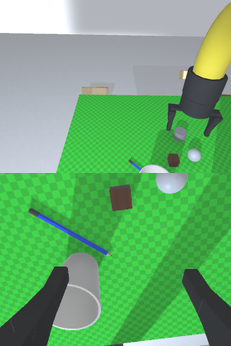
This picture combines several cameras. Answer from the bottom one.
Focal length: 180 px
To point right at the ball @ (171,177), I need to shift 59 mm right and 50 mm up.
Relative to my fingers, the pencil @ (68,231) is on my left.
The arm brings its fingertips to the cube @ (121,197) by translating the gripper 1 mm left, 24 mm up and 137 mm forward.
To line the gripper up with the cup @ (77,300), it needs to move 73 mm left.
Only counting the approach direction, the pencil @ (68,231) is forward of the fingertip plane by 157 mm.
